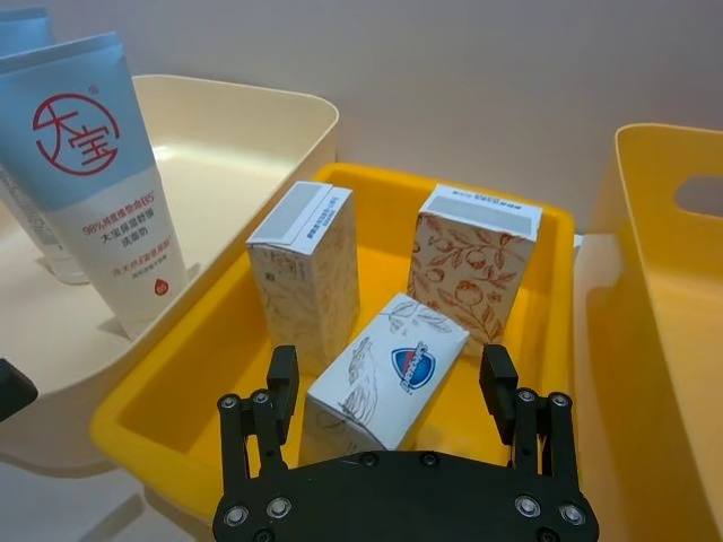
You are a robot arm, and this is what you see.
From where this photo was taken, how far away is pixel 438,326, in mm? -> Close to 173 mm.
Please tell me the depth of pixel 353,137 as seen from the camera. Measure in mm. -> Estimated at 428 mm.
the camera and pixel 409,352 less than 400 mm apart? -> Yes.
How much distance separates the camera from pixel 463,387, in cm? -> Around 27.0 cm.
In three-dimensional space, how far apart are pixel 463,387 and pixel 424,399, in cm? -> It's about 12.8 cm.
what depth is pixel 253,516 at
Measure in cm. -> Roughly 10.7 cm from the viewpoint.
